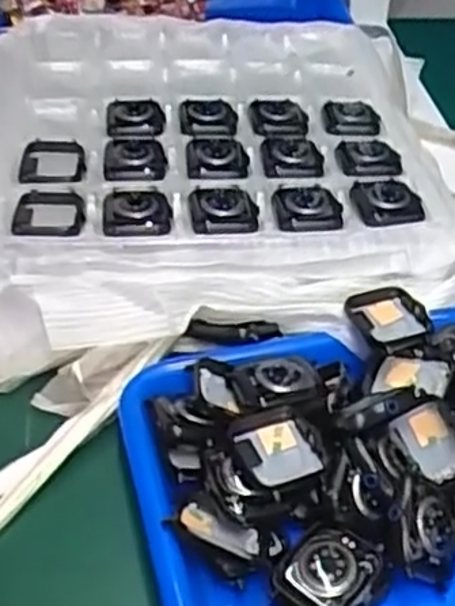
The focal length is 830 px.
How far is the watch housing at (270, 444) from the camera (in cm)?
37.7
